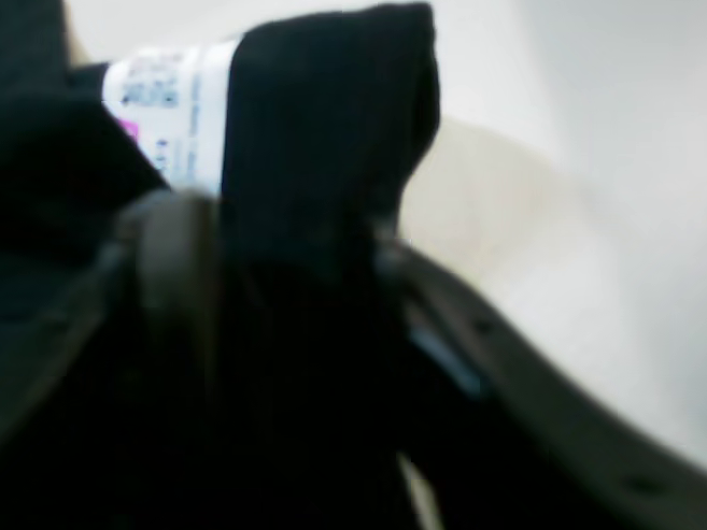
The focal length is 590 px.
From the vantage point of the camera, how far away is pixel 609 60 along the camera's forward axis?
17.4 cm

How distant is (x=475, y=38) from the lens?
17.4cm

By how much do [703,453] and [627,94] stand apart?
0.306 ft

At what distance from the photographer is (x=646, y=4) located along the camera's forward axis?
185mm

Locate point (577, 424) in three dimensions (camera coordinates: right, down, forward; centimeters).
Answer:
(2.4, 1.7, 6.7)

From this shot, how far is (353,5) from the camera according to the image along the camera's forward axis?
175 mm

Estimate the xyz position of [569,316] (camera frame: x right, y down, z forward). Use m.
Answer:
(0.048, 0.012, 0.141)

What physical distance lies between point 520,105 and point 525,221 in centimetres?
3.5

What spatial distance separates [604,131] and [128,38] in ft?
0.431

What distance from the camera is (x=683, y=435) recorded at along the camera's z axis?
13.2cm

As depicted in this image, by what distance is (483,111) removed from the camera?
16.3 cm

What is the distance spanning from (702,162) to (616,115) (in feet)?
0.078

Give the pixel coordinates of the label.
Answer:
(170, 111)

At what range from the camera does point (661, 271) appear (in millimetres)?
148

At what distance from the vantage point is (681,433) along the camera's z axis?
0.132 metres
